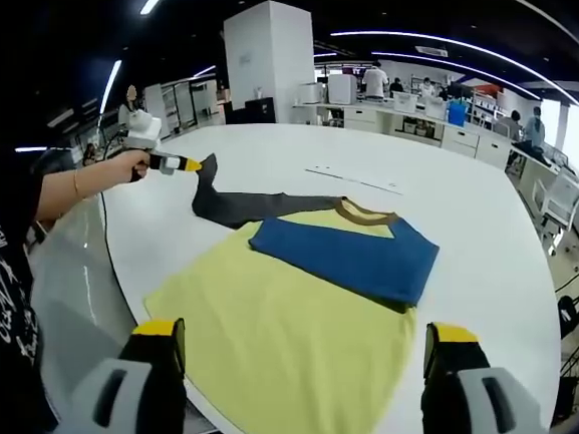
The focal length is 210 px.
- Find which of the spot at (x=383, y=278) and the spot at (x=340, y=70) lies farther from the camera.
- The spot at (x=340, y=70), I'd say.
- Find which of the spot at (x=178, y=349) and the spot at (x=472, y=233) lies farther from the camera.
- The spot at (x=472, y=233), I'd say.
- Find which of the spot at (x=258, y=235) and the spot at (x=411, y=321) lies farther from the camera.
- The spot at (x=258, y=235), I'd say.
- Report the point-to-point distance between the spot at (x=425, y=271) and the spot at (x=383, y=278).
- Close to 0.072 meters.
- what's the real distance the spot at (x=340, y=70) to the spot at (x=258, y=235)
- approx 6.145 meters
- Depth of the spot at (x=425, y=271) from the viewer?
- Its depth is about 0.262 meters.
